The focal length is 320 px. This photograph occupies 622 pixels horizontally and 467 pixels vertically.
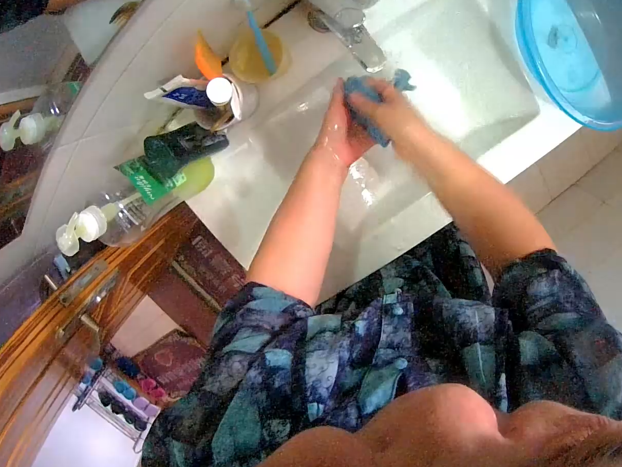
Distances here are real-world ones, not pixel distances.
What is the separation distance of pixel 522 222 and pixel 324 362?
0.883 ft

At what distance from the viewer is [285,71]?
0.46 m

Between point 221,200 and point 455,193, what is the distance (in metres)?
0.41

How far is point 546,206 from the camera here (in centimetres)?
126.7

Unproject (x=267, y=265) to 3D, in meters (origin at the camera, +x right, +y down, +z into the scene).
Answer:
(-0.051, 0.038, 0.373)

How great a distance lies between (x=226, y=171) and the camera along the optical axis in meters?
0.54

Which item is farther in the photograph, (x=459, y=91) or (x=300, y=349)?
(x=459, y=91)

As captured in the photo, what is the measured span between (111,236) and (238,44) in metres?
0.32

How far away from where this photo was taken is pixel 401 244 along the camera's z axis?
559 millimetres

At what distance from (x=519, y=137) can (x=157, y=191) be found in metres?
0.56

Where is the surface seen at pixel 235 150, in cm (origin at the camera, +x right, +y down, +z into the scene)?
(-13.3, -14.0, 52.6)

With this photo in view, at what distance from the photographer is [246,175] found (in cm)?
54.9

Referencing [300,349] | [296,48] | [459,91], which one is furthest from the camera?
[459,91]

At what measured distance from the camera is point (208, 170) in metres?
0.54

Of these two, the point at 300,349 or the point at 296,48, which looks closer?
the point at 300,349

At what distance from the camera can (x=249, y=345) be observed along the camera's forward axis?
27.7 cm

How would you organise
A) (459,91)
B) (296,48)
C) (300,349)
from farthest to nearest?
(459,91), (296,48), (300,349)

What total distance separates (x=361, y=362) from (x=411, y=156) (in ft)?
0.81

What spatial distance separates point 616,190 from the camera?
3.622 feet

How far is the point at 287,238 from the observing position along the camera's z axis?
37.3cm

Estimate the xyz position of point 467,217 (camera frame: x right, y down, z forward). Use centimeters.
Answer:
(18.7, -1.8, 34.7)

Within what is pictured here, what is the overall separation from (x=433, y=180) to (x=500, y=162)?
190 mm
